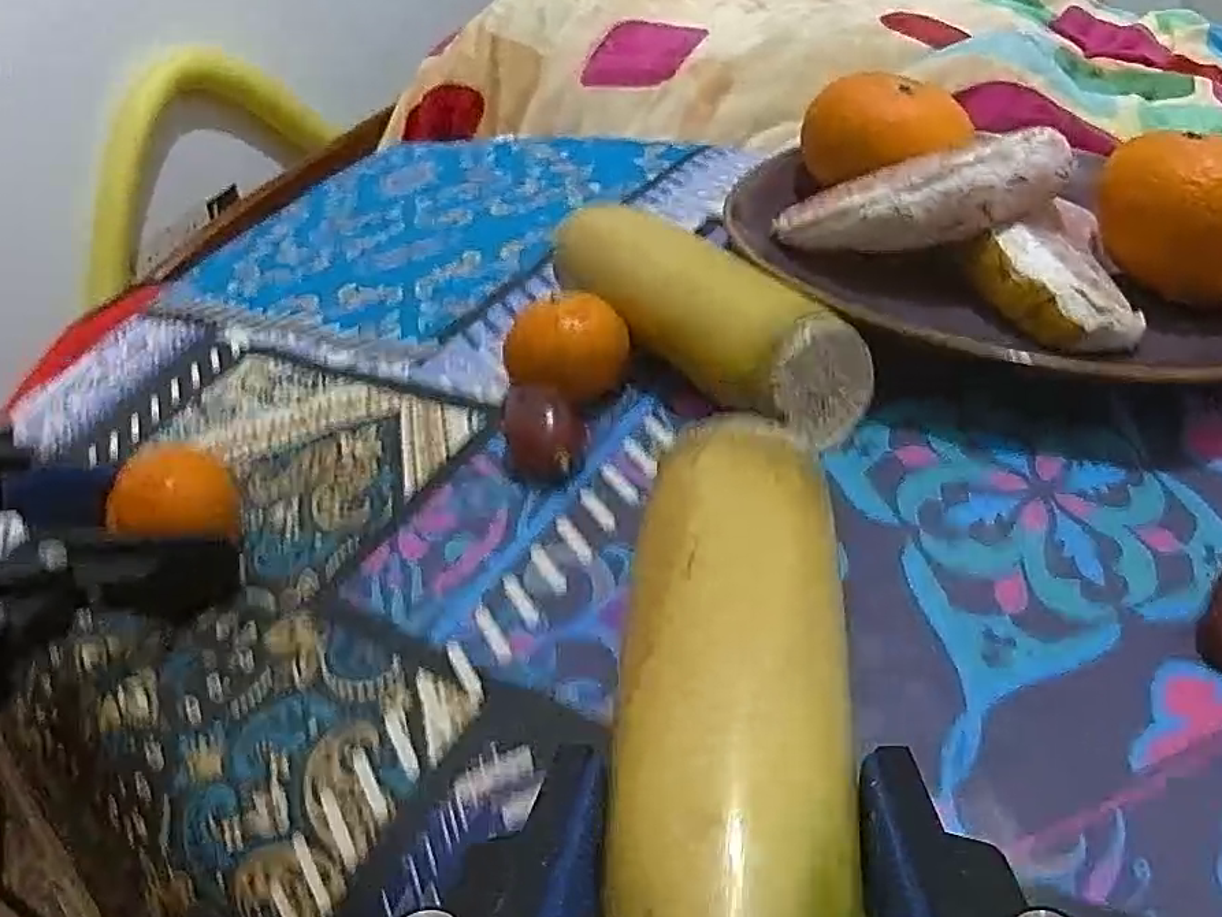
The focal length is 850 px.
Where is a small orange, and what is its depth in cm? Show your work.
Position in the image: (563, 342)
Edges: (511, 325), (628, 362)
Span in the image = √((628 - 511)² + (362 - 325)²) = 123 px
Physical span ≈ 3.2 cm
Distance = focal length × physical span / span in the image = 850 × 3.2 / 123 = 22.1 cm
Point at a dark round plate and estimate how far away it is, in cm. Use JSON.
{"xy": [905, 293], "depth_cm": 24.2}
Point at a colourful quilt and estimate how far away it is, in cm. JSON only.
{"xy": [669, 10], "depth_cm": 60.0}
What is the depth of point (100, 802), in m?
0.15
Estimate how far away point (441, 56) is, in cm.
67.8
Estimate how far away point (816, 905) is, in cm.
9.4
